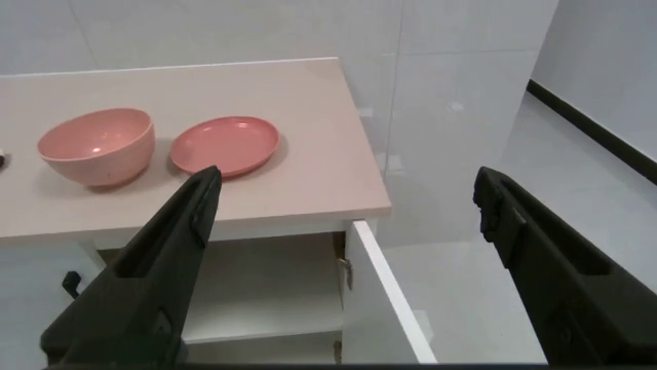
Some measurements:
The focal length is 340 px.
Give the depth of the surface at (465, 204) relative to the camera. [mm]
1330 millimetres

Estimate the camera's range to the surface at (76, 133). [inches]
19.9 inches

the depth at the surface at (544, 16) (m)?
0.870 metres

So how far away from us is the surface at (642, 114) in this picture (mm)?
1502 millimetres

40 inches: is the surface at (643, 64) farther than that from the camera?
yes

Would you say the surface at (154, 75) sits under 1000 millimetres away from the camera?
yes

